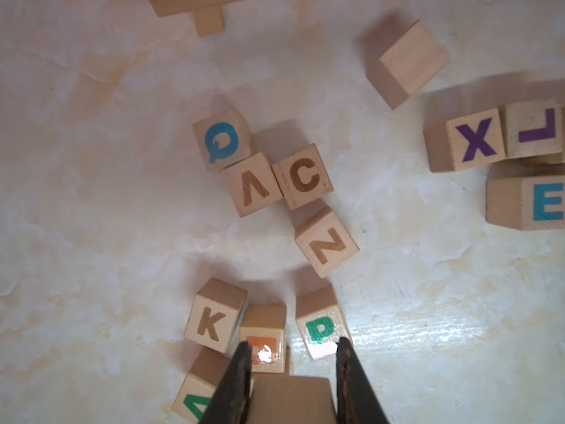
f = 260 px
> What would you say the width of the cube near 219,299 is, in cm? Leave out the unit.
3.1
> How far away from the viewer does the cube near 219,299 sit, in cm? Leave out the unit.
16.8
